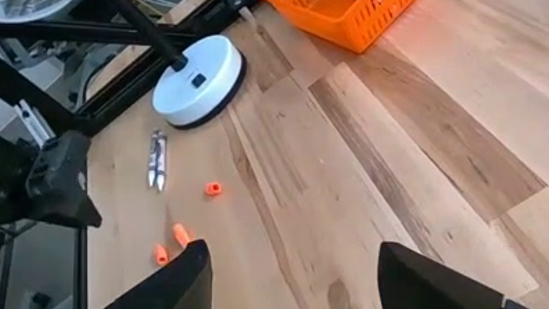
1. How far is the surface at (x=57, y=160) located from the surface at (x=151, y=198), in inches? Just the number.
7.2
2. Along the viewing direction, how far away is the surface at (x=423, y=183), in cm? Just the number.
33.3
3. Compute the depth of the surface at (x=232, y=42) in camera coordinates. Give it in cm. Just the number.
60.6
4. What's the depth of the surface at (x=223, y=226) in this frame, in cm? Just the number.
41.7
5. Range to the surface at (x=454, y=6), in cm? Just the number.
42.0
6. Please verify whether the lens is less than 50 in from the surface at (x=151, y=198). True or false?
True
